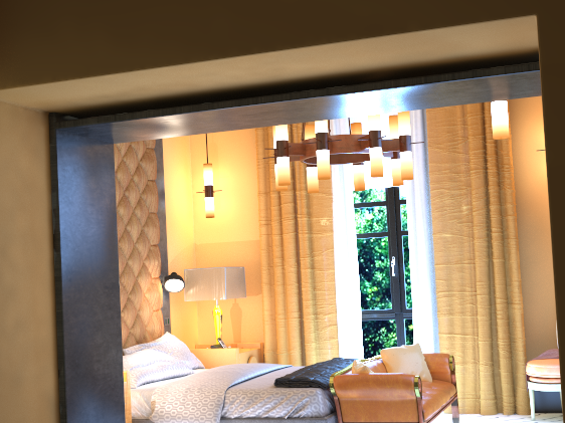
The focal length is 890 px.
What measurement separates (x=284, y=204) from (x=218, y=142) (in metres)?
1.04

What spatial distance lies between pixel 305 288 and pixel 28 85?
4.70 metres

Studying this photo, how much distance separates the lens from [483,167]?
25.8ft

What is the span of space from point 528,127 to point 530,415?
2538 millimetres

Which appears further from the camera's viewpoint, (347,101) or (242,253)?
(242,253)

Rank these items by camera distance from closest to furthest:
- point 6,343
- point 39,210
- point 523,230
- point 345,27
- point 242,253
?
1. point 345,27
2. point 6,343
3. point 39,210
4. point 523,230
5. point 242,253

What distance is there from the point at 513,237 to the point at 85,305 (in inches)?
169

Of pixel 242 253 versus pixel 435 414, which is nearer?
pixel 435 414

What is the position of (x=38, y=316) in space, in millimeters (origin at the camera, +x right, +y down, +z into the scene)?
(-1207, 524, 4421)

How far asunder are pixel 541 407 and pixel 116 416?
4.30 metres

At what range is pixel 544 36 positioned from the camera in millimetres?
3289

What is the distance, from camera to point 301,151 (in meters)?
6.40

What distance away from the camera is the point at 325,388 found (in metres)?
6.05

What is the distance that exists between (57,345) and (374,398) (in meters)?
2.32

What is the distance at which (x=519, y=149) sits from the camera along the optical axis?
7977 mm

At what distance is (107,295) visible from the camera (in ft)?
16.3

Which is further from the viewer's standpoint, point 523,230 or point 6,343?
point 523,230

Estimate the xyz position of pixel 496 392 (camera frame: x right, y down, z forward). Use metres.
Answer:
(1.88, 1.59, 7.78)

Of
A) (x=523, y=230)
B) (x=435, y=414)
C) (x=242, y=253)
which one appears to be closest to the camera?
(x=435, y=414)

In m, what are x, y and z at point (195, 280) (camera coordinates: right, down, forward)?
(-0.80, 0.64, 8.22)

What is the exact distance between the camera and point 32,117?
178 inches

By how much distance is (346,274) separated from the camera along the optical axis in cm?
834

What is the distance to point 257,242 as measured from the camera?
8.77 metres
